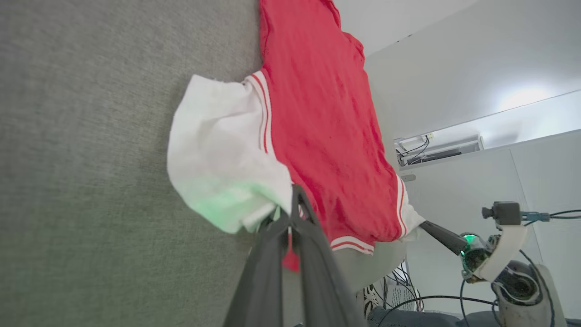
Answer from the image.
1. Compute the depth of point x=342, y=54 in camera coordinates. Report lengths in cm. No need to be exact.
36 cm
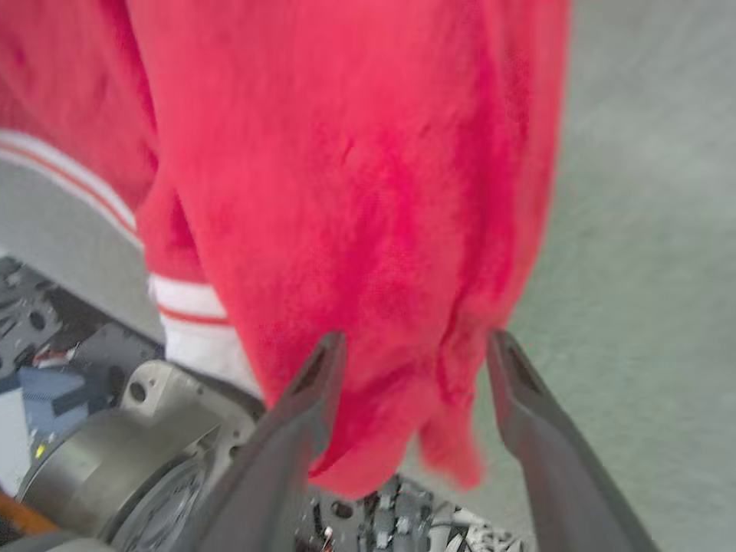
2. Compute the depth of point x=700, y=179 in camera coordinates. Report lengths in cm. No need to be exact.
11 cm
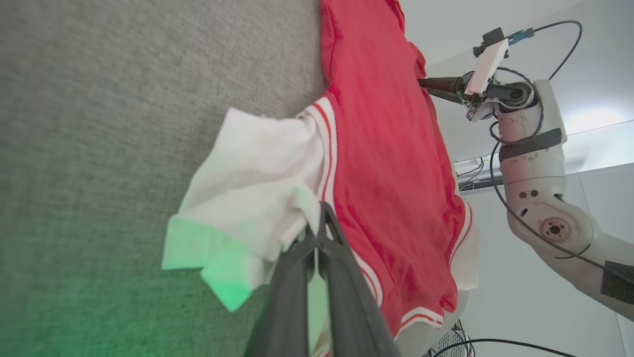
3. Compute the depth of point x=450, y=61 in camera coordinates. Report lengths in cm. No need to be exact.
76 cm
